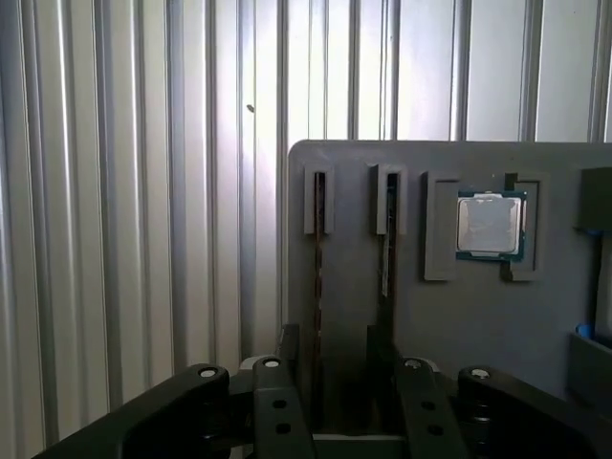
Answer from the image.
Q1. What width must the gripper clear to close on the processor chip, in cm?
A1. 3.3 centimeters

